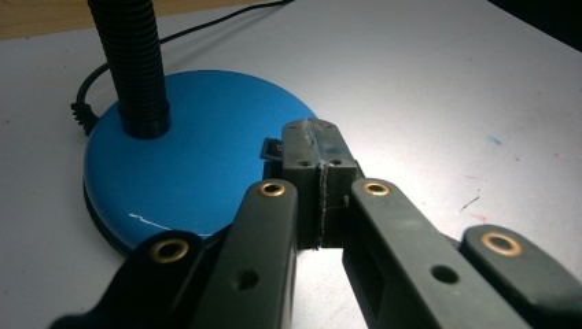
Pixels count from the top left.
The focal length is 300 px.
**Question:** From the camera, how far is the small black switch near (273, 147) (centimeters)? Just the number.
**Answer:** 17.0

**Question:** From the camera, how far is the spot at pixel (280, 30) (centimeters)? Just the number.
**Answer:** 30.2

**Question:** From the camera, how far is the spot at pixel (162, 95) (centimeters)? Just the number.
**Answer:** 14.8

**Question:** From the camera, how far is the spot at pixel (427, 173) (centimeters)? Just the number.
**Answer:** 22.0

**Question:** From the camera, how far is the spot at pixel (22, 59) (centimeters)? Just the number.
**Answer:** 20.9

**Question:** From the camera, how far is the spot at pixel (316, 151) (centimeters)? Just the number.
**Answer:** 9.4

